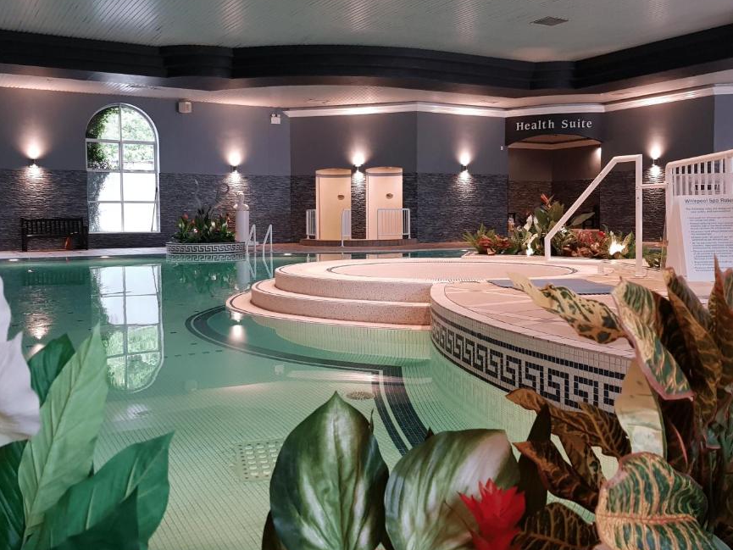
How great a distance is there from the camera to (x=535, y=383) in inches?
146

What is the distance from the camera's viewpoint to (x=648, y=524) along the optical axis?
47 centimetres

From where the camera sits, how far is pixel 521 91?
16024mm

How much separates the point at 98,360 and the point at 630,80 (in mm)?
16012

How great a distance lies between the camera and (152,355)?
16.2ft

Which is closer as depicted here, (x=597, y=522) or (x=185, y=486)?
(x=597, y=522)

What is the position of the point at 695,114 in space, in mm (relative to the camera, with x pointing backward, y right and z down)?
(-17125, 7172, -3493)

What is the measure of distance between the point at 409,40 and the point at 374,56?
2.46ft

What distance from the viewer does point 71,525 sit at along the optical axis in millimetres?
435

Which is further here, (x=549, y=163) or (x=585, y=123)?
(x=549, y=163)

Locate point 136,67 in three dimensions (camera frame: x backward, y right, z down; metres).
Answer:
(-13.68, -4.07, -3.67)

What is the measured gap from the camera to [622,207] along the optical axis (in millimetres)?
19300

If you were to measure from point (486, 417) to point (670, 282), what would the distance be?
3115mm

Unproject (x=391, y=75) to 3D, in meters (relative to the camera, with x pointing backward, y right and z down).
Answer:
(-14.51, 0.47, -3.72)

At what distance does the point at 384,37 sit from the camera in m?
13.7

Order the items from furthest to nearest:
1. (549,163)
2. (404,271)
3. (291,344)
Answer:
(549,163), (404,271), (291,344)

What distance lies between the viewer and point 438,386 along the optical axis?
165 inches

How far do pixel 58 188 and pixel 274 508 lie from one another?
61.3 ft

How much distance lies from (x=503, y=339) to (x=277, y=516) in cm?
358

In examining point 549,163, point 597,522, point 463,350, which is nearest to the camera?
point 597,522

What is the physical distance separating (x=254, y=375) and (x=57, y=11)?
30.6 ft

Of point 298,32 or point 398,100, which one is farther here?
point 398,100

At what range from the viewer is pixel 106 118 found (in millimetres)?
18077
